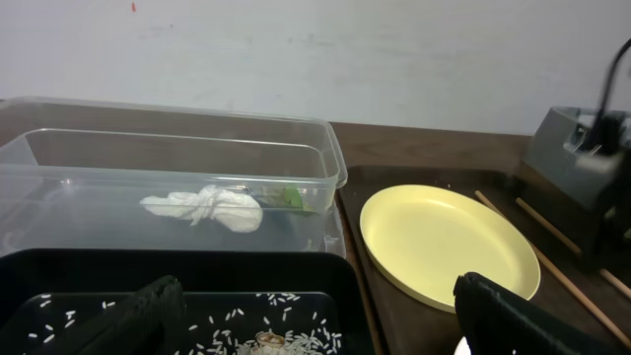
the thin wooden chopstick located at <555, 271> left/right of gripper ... right
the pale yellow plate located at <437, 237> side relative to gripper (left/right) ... right
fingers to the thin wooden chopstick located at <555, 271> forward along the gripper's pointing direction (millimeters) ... 189
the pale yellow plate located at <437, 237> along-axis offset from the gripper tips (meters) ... 0.23
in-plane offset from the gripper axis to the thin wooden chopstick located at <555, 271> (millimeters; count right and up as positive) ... (254, -166)
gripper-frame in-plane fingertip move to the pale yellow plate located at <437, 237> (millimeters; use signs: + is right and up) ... (137, -150)
